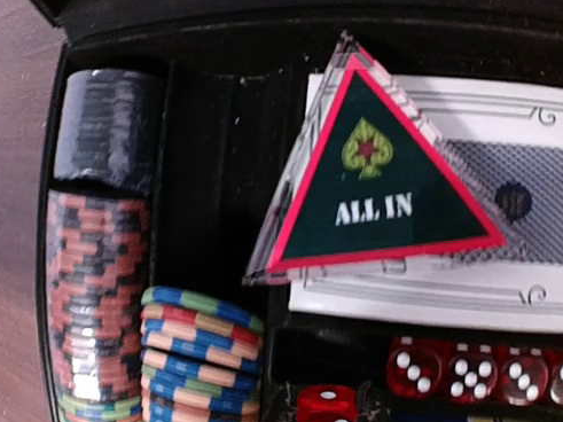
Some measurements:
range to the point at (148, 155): 12 centimeters
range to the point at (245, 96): 13 centimeters
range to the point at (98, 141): 11 centimeters
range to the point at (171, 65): 12 centimeters
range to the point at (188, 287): 13 centimeters
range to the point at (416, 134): 9 centimeters
